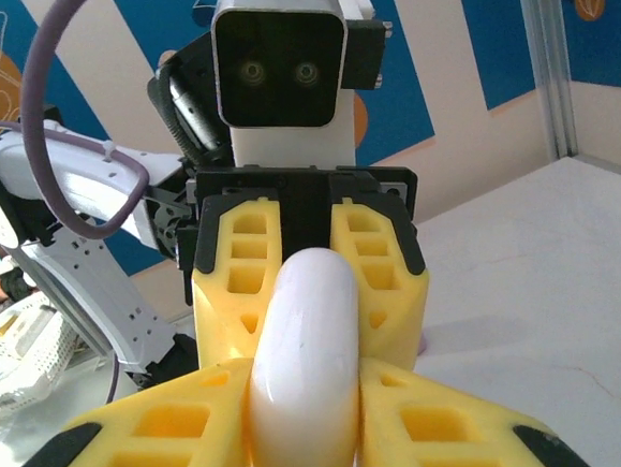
Prompt: What is the direct line distance between the spot at x=133, y=334 and the spot at x=292, y=446 (centimetres)?
Response: ~46.1cm

Prompt: What is the direct line distance between the spot at x=389, y=404 and the spot at x=261, y=105 (centimetres)?
Response: ~10.9cm

Prompt: What is the direct line distance between the spot at x=222, y=224 and the spot at x=263, y=439 (centimetres)?
Response: ~7.3cm

Prompt: Which of the two, the spot at x=261, y=105 or the spot at x=520, y=174, is further from the camera?
Response: The farther one is the spot at x=520, y=174.

Prompt: Tell me whether the spot at x=389, y=404 is closer to the camera than the spot at x=222, y=224.
Response: yes

Prompt: Guess how far the spot at x=263, y=439 is from the lens. I need it in centimetres.
Response: 7.4cm from the camera.

Prompt: Estimate depth: the spot at x=292, y=446. I need it in centimetres.
Response: That's 7.2cm.

Prompt: Say whether the spot at x=133, y=334 is located less than 100cm from the camera that shot this.
Response: yes

